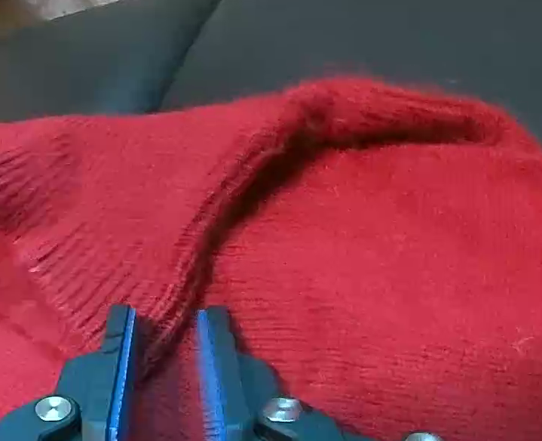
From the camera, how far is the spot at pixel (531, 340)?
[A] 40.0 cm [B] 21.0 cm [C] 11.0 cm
[C]
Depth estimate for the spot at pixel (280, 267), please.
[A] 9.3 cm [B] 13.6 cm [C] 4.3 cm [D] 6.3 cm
[B]
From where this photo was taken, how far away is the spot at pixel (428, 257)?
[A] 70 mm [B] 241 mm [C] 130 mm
[C]
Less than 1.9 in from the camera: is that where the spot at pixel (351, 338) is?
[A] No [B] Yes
[A]
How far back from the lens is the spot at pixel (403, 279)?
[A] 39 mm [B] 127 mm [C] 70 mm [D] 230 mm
[B]
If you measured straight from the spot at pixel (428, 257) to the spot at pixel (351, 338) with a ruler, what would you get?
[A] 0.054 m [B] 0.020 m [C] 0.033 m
[C]
